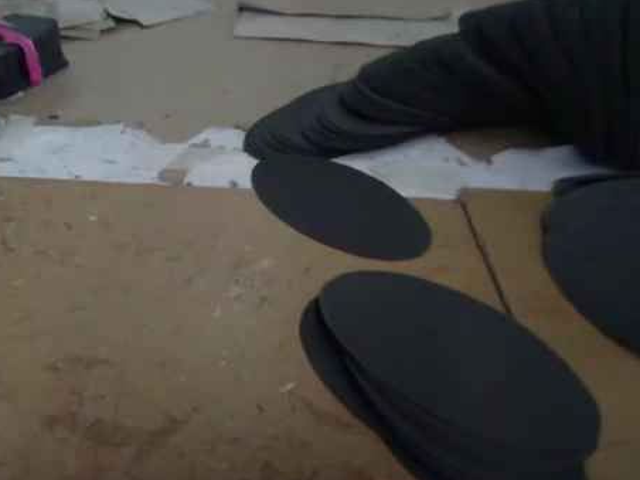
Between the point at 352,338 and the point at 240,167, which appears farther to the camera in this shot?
the point at 240,167

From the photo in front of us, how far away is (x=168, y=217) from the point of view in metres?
0.498

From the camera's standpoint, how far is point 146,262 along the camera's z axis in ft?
1.442

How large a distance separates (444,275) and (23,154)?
540 mm

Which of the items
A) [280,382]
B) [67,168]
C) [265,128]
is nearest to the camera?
[280,382]

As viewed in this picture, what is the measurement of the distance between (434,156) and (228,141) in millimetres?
262

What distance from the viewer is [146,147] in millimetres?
593

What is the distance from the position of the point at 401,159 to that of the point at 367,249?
0.203m

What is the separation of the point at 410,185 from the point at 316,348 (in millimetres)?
311

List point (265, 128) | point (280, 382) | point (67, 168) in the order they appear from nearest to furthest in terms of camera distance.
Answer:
point (280, 382) < point (67, 168) < point (265, 128)

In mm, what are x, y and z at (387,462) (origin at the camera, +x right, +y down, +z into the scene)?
(57, 229, 334)

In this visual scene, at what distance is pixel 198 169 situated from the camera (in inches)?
22.43

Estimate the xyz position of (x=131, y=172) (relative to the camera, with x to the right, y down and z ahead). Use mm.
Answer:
(-232, -114, 549)

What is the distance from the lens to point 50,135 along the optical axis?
578mm

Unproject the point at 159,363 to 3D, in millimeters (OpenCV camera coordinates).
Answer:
(-137, 141, 355)

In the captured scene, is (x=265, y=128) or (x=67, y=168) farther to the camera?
(x=265, y=128)

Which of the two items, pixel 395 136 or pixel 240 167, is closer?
pixel 240 167

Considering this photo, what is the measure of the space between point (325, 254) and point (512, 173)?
294 mm

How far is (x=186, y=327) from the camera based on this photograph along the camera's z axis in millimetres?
391

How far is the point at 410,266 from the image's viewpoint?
0.501 metres

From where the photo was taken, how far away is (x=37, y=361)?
0.327 meters

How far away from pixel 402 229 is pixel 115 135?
40.1 cm

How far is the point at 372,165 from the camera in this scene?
63.4cm
